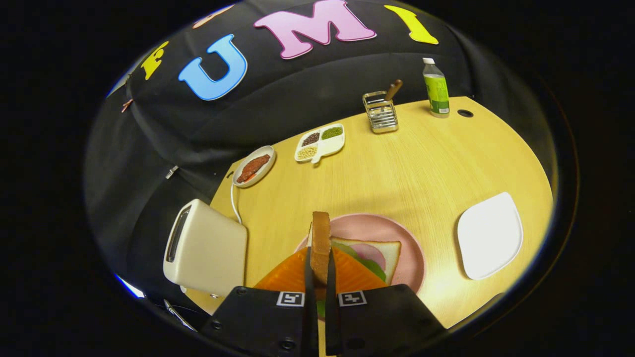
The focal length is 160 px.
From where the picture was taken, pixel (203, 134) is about 644 millimeters away.
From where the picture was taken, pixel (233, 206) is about 433 millimeters away.
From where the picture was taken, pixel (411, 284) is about 145 millimeters away.
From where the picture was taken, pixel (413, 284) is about 143 millimeters away.
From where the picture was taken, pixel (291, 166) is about 485 millimeters away.
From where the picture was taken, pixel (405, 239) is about 192 millimeters away.
